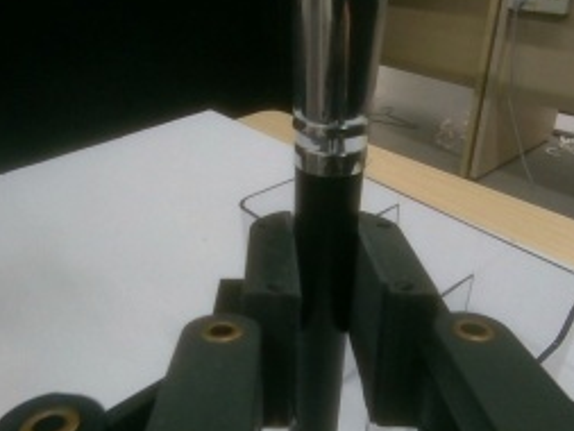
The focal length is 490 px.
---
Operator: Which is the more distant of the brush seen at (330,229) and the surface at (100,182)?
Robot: The surface at (100,182) is further.
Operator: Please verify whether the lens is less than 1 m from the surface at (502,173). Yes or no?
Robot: no
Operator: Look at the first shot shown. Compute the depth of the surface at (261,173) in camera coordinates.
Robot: I'd say 0.465 m.
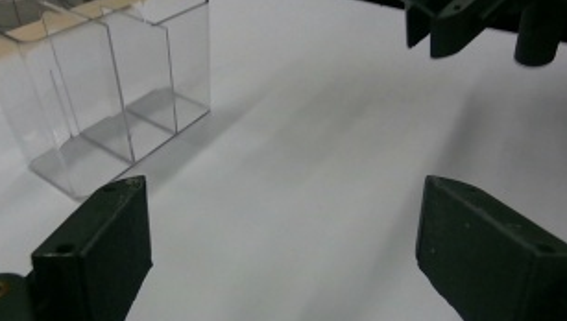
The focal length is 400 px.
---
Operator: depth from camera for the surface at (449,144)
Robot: Approximately 0.313 m.
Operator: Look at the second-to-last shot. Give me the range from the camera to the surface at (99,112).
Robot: I'd say 0.815 m.
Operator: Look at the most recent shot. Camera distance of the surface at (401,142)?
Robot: It's 0.309 m away.
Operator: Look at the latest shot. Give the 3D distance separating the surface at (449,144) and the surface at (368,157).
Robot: Straight line: 0.069 m.
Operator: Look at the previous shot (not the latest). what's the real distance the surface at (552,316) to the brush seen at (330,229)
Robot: I get 0.143 m.
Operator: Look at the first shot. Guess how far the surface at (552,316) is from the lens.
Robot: Maybe 0.182 m.
